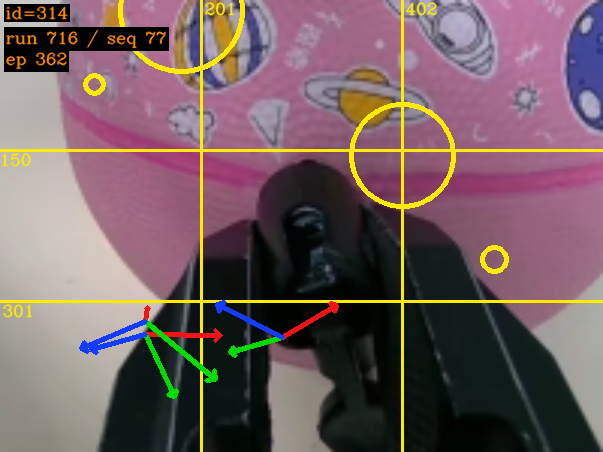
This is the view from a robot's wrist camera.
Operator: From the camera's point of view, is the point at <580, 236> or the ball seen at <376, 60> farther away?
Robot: The point at <580, 236>.
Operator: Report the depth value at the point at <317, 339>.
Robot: 3.3 in.
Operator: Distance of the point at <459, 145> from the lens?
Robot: 4.2 in.
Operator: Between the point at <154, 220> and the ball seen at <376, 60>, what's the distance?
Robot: 2.2 in.
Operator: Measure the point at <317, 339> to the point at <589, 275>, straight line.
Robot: 3.4 in.
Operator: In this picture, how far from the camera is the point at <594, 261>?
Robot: 5.5 in.
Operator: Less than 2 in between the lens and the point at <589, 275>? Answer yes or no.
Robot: No.
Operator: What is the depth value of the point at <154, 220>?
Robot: 5.0 in.
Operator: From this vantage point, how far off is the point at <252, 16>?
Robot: 4.2 in.
